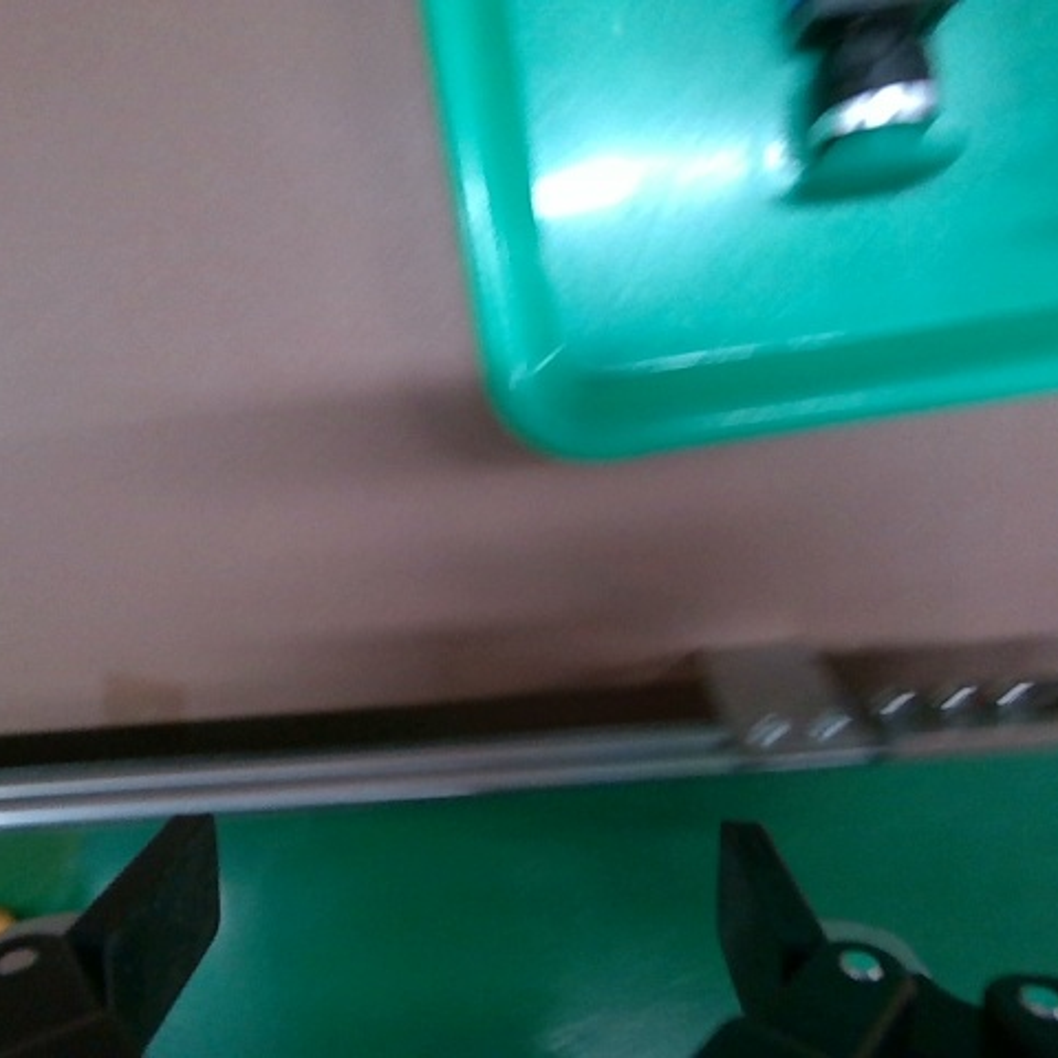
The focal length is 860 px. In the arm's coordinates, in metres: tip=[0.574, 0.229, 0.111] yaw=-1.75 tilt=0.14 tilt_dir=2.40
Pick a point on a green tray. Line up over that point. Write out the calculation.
Green tray: at (682, 292)
Going straight down, the gripper lands at: (521, 634)
Error right in the image: about 0.048 m
Error up in the image: about 0.106 m
Image right, in the arm's axes = (cos(yaw), sin(yaw)) = (cos(-1.75), sin(-1.75)) = (-0.178, -0.984)
Image up, in the arm's axes = (-sin(yaw), cos(yaw)) = (0.984, -0.178)
Move = error right * image right + error up * image up = 0.048 * (-0.178, -0.984) + 0.106 * (0.984, -0.178) = (0.096, -0.066) m
Goal = tip + move = (0.574, 0.229) + (0.096, -0.066) = (0.670, 0.163) m
Length of the move = sqrt(0.096^2 + (-0.066)^2) = 0.116 m
Lined up to begin with (within 0.02 m)? 0.116 >= 0.02, so no
